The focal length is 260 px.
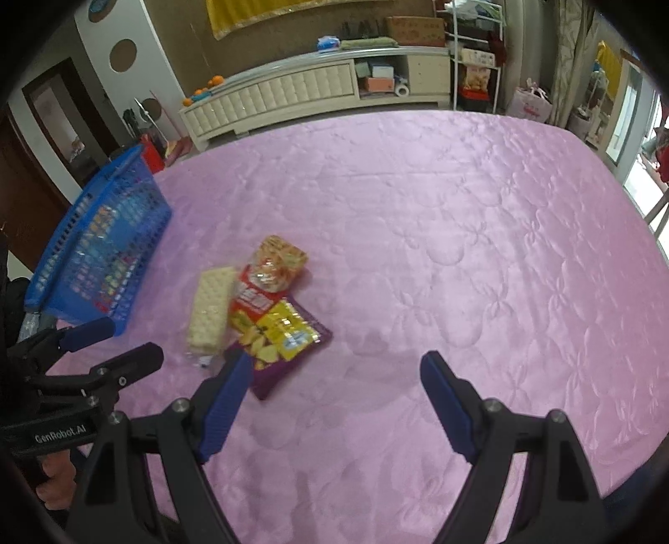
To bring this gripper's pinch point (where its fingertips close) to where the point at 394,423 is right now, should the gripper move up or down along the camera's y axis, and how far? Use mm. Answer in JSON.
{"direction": "down", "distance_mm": 55}

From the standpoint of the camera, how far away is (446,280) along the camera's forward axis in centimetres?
19.4

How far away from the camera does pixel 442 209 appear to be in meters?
0.234

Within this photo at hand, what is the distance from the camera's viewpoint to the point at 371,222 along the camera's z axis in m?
0.240

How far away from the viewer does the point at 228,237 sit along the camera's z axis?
0.876 ft

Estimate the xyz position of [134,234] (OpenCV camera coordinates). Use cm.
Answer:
(-26.6, -6.5, 25.7)

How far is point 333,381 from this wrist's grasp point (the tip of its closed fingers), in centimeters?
5.2

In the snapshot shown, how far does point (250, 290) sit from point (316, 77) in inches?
58.14

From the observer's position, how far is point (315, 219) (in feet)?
0.837

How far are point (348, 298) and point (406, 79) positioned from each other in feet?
5.198

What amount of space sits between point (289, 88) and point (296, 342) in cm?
155.0

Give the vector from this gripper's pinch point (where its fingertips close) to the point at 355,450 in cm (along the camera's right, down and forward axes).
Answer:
(1.2, 7.2, 1.3)

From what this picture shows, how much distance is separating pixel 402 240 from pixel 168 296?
0.825ft

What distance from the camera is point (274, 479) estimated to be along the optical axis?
0.449 ft

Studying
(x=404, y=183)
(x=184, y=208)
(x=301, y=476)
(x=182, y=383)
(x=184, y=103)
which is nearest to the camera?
(x=301, y=476)

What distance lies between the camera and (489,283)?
0.184m

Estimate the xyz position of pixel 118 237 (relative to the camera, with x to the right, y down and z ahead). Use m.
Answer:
(-0.269, -0.057, 0.228)

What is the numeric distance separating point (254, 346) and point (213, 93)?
5.444 ft

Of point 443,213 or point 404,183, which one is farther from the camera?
point 404,183

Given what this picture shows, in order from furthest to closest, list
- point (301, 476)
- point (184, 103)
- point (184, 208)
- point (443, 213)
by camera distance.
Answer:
point (184, 103) > point (184, 208) > point (443, 213) > point (301, 476)

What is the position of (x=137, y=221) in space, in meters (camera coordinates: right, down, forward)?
(-0.266, -0.084, 0.260)

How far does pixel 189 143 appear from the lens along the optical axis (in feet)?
5.234

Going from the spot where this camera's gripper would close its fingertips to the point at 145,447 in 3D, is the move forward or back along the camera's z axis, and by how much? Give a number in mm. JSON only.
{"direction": "back", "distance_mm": 75}

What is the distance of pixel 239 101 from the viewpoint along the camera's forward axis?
1185mm

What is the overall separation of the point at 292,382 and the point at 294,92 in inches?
62.28

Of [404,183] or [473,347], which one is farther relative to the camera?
[404,183]

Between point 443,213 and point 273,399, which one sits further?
point 443,213
